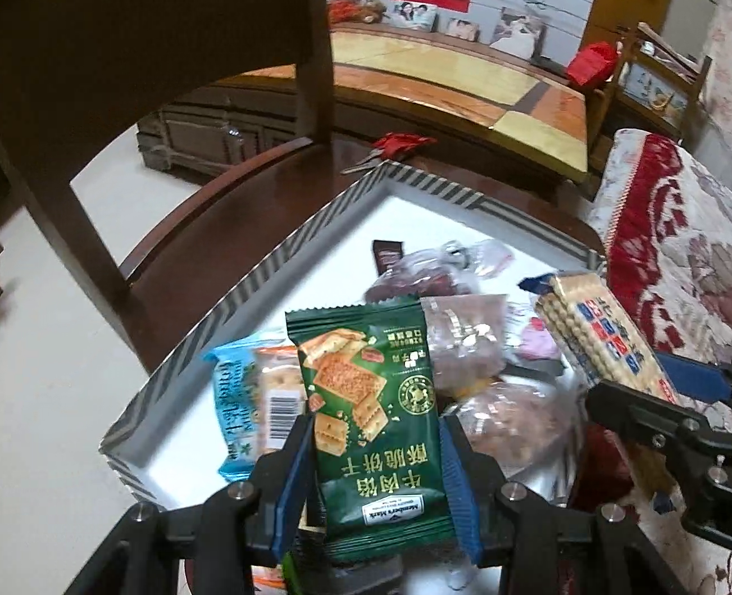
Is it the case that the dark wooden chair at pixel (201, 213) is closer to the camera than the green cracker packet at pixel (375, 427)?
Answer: no
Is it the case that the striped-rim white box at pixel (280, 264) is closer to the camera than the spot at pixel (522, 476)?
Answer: no
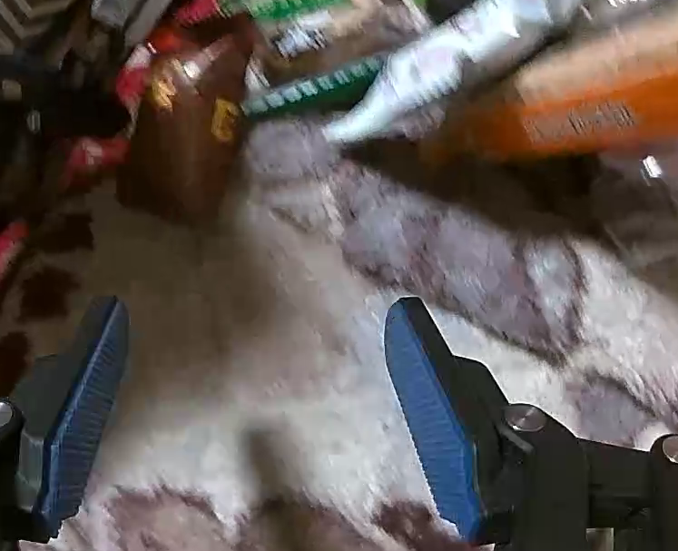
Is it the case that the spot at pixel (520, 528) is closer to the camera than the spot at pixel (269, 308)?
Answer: yes
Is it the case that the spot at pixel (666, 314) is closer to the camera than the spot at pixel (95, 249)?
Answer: yes
